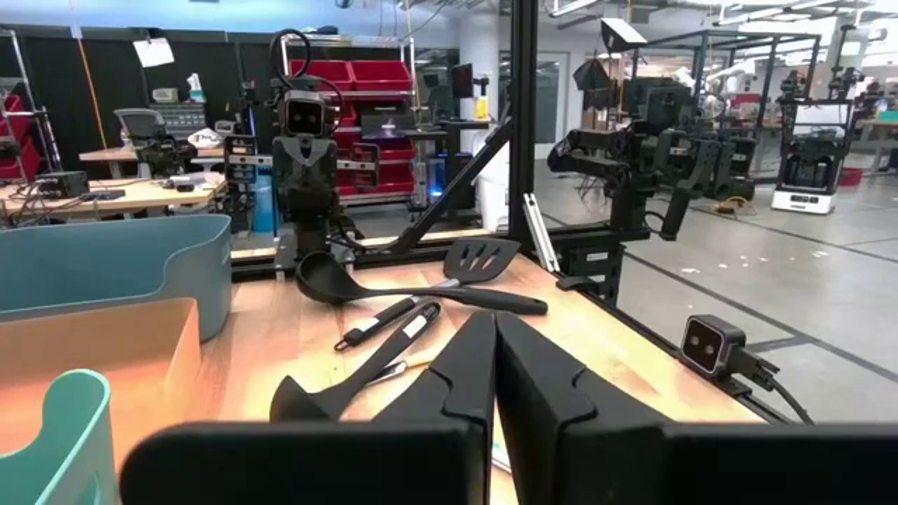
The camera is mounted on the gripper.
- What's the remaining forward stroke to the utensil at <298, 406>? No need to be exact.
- 15 centimetres
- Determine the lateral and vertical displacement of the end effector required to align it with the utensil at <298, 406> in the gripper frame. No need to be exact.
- 11 centimetres to the left / 14 centimetres down
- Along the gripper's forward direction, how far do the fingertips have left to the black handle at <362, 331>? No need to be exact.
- 36 centimetres
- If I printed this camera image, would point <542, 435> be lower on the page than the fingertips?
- yes
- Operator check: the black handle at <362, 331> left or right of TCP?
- left
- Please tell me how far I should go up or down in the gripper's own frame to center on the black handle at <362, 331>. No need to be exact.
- 20 centimetres down
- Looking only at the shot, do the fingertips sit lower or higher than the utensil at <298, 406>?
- higher
